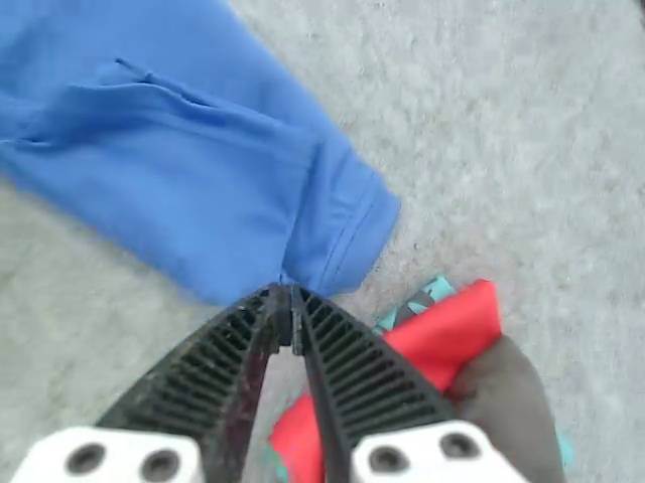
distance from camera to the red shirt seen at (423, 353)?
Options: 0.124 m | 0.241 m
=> 0.241 m
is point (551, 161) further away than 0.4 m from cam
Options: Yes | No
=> No
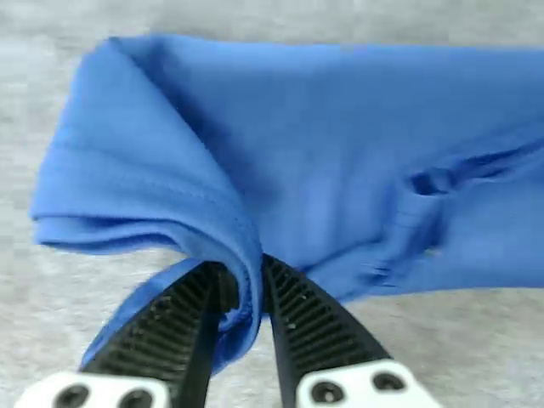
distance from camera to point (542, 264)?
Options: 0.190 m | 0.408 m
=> 0.190 m
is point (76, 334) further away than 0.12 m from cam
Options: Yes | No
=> Yes
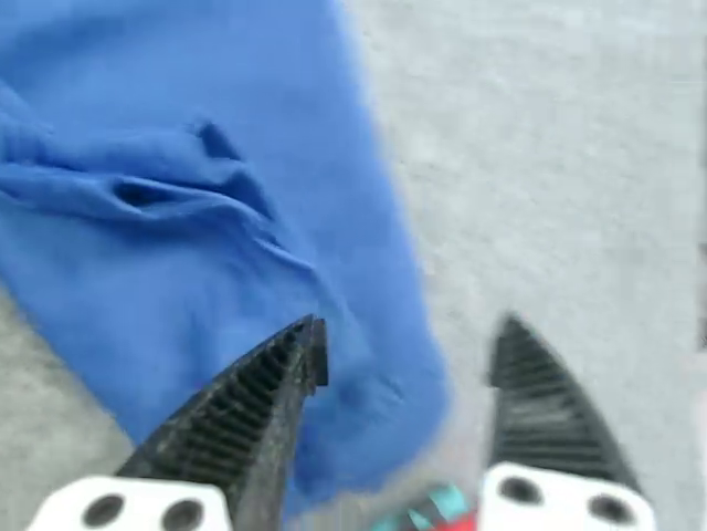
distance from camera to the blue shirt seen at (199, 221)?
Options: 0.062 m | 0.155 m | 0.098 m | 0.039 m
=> 0.155 m
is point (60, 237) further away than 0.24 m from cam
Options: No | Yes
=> No
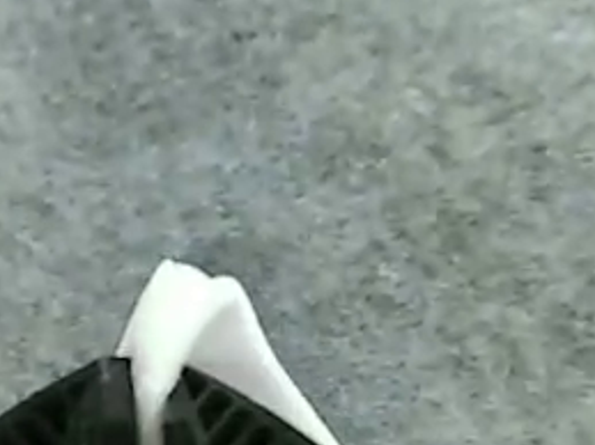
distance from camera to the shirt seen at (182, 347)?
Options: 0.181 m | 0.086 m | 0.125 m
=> 0.125 m
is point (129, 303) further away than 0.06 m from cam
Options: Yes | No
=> Yes
